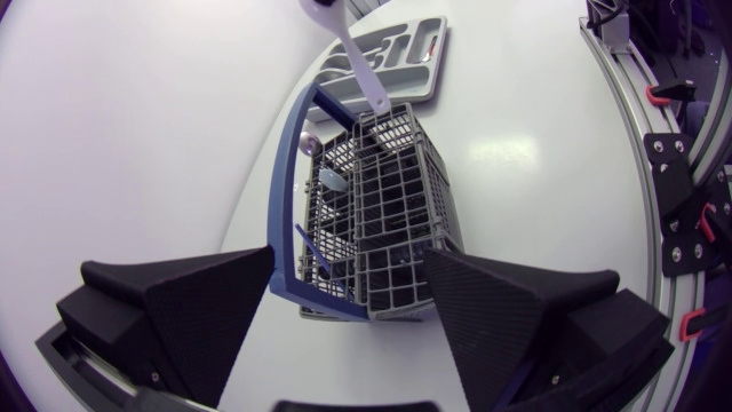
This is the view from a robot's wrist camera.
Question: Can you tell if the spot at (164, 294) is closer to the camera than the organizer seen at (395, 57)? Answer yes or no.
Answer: Yes

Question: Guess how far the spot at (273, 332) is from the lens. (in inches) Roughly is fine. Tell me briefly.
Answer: The spot at (273, 332) sits 16 in from the camera.

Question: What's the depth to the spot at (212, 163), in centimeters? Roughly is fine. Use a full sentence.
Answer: Seen from the camera, the spot at (212, 163) lies at a depth of 66 cm.

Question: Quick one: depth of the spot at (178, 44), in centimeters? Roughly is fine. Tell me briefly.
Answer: The depth of the spot at (178, 44) is 55 cm.

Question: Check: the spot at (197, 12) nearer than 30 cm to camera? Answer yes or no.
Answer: No

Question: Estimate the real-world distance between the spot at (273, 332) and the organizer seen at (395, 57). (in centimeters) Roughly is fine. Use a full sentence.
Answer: A straight line from the spot at (273, 332) to the organizer seen at (395, 57) would be 61 cm long.

